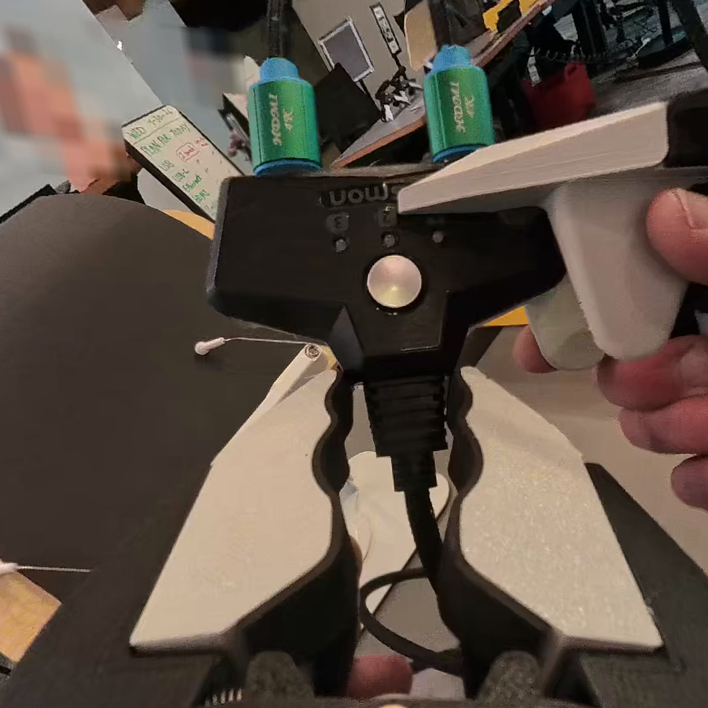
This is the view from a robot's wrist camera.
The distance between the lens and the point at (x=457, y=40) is 305.4 centimetres.
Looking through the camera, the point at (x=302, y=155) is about 14.5 centimetres away.
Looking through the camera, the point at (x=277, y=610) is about 6.3 centimetres away.
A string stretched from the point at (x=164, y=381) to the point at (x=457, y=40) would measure 337.4 centimetres.
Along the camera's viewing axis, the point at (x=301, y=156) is 14.5 centimetres out.
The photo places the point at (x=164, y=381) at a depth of 37.3 centimetres.
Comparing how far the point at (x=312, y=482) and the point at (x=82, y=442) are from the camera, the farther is the point at (x=82, y=442).
